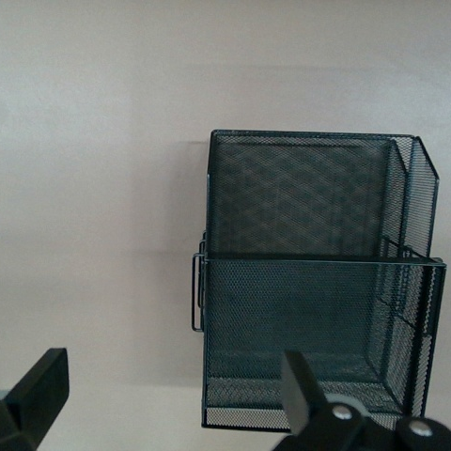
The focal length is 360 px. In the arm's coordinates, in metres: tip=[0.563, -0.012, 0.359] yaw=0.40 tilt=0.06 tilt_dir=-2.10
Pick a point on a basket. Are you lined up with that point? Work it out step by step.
Basket: at (295, 272)
Where the gripper would land: (203, 230)
Error right in the picture ≈ 0.132 m
Error up in the picture ≈ -0.061 m
Picture right, in the arm's axes = (cos(yaw), sin(yaw)) = (cos(0.40), sin(0.40)) = (0.921, 0.389)
Picture up, in the arm's axes = (-sin(yaw), cos(yaw)) = (-0.389, 0.921)
Move = error right × picture right + error up × picture up = 0.132 × (0.921, 0.389) + (-0.061) × (-0.389, 0.921) = (0.145, -0.005) m
Target = tip + move = (0.563, -0.012) + (0.145, -0.005) = (0.708, -0.017) m
Length of the move = √(0.145² + (-0.005)²) = 0.145 m
Lined up (within 0.02 m)? 0.145 ≥ 0.02, so no
